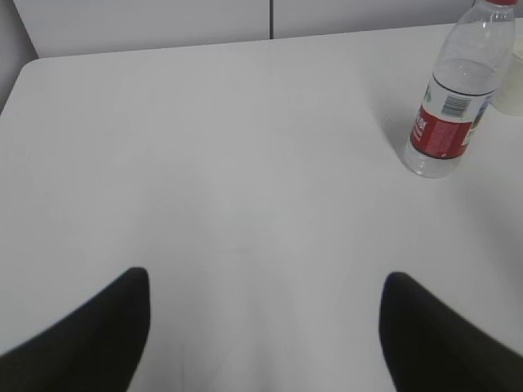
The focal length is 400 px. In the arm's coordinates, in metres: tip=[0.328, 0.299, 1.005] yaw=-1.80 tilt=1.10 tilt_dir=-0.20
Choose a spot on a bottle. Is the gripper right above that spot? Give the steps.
Bottle: at (472, 60)
Spot straight below the gripper: below the picture
Offset right in the picture: about 0.179 m
Offset up in the picture: about 0.270 m
Picture right, in the arm's axes = (cos(yaw), sin(yaw)) = (cos(-1.80), sin(-1.80)) = (-0.227, -0.974)
Picture up, in the arm's axes = (-sin(yaw), cos(yaw)) = (0.974, -0.227)
Move = offset right * picture right + offset up * picture up = 0.179 * (-0.227, -0.974) + 0.270 * (0.974, -0.227) = (0.222, -0.236) m
Target = tip + move = (0.328, 0.299) + (0.222, -0.236) = (0.550, 0.063) m
Length of the move = sqrt(0.222^2 + (-0.236)^2) = 0.324 m
Lined up (within 0.02 m)? 0.324 >= 0.02, so no
